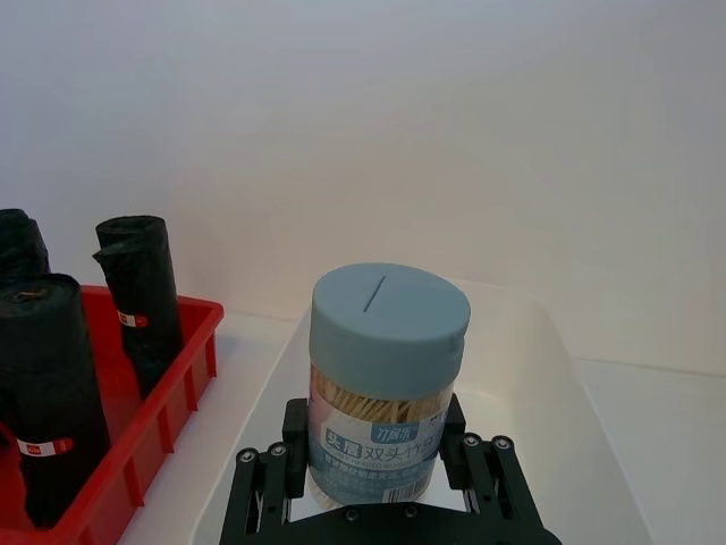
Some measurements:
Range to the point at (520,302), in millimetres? 387 millimeters.
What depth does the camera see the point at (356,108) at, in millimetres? 417 millimeters.
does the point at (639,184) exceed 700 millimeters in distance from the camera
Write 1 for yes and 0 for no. 0
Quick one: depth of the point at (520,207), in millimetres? 442 millimeters.
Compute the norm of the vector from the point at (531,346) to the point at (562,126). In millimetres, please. 202 millimeters.
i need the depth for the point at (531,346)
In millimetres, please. 374 millimeters.
